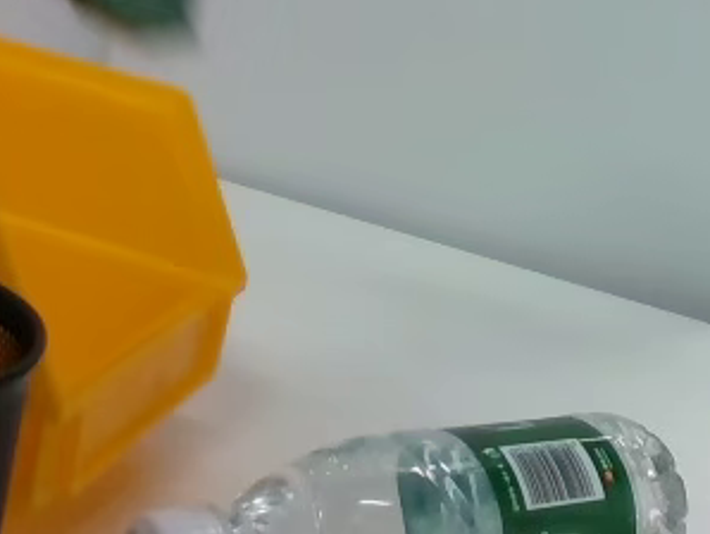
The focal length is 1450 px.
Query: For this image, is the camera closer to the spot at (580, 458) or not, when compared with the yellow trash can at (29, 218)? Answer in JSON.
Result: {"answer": true}
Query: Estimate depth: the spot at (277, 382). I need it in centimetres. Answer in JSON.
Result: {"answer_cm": 59.1}
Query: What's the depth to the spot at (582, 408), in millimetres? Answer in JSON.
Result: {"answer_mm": 630}
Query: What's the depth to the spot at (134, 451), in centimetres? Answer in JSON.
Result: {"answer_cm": 51.0}
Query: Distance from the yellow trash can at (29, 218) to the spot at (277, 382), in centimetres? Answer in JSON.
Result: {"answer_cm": 12.7}
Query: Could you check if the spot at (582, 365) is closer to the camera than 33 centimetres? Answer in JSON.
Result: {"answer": false}
